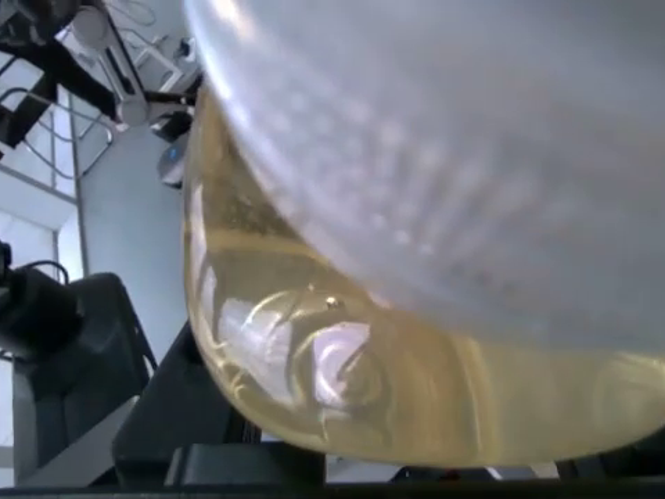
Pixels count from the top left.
What's the extra depth of pixel (35, 154) beyond pixel (40, 304)?
2.48 metres
